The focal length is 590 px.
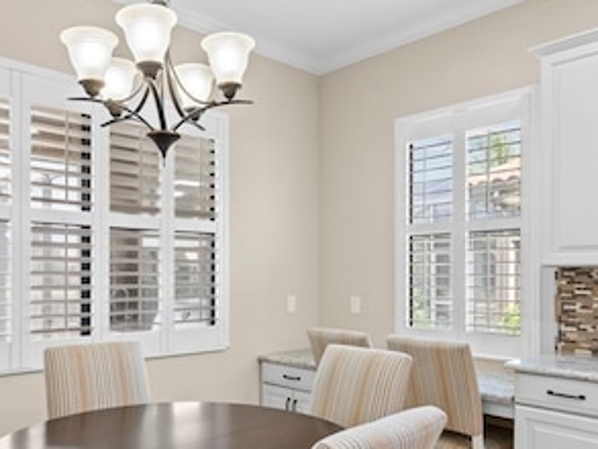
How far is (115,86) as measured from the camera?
2.03 metres

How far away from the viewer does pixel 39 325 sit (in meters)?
2.85

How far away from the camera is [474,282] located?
3648mm

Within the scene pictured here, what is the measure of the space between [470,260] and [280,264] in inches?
51.4

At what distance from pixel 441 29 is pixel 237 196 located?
65.9 inches

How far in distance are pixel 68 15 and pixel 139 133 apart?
720 millimetres

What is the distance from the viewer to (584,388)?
2587 millimetres

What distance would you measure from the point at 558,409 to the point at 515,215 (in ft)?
3.92

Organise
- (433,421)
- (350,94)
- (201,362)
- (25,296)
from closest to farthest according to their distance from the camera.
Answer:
(433,421) < (25,296) < (201,362) < (350,94)

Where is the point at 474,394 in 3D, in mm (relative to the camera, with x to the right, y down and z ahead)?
(808, 802, 2781)

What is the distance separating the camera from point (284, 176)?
4336mm

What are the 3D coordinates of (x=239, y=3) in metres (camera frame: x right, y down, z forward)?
(-0.37, -1.33, 3.63)

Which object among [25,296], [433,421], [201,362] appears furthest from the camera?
[201,362]

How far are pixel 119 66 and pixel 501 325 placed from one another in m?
2.58

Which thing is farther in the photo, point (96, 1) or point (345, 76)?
point (345, 76)

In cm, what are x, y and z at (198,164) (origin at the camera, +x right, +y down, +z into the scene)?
(-66, -38, 375)

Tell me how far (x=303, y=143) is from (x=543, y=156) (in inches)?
74.7

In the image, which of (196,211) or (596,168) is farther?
(196,211)

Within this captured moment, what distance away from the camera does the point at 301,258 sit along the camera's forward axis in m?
4.41

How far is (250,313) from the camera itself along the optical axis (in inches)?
157

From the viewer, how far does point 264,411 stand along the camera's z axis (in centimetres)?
227

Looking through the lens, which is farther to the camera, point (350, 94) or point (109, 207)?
point (350, 94)

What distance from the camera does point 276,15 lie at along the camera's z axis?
3.82 meters
